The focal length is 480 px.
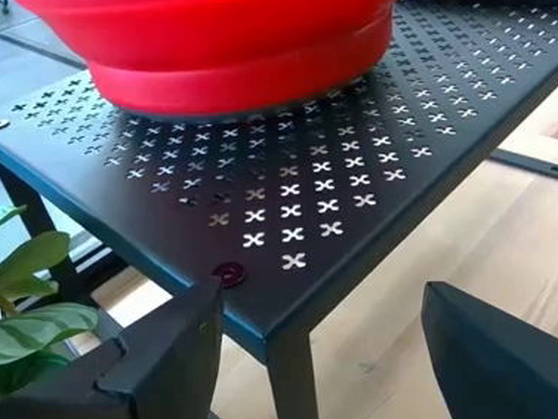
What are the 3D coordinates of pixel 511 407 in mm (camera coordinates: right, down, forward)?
(35, 30, 71)

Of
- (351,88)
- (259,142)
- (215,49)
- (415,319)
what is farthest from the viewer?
(415,319)

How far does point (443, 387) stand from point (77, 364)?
2.70 inches

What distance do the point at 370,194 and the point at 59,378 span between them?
11.2cm

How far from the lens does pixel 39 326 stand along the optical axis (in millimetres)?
145

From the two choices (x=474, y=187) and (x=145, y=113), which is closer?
(x=145, y=113)

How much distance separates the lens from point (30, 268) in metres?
0.19

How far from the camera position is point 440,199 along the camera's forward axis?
0.524 ft

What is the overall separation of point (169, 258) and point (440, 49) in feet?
0.57

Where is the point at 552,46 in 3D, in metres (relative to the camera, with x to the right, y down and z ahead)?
(0.127, -0.075, 0.222)

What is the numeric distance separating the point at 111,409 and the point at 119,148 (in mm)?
167

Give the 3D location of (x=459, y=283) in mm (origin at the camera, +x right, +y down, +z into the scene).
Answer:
(113, 46, 297)

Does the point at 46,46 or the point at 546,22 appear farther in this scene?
the point at 46,46

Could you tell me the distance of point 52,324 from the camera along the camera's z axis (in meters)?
0.15

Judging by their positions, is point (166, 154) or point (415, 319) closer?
point (166, 154)

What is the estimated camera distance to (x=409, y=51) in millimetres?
243

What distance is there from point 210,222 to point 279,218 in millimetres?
22

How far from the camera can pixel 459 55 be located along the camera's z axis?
230mm

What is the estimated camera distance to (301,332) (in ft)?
0.41

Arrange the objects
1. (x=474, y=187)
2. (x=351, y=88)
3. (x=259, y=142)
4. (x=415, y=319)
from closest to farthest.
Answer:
(x=259, y=142), (x=351, y=88), (x=415, y=319), (x=474, y=187)

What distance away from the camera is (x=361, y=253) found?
136 millimetres

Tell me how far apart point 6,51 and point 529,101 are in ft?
13.71

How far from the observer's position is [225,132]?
20.4 cm
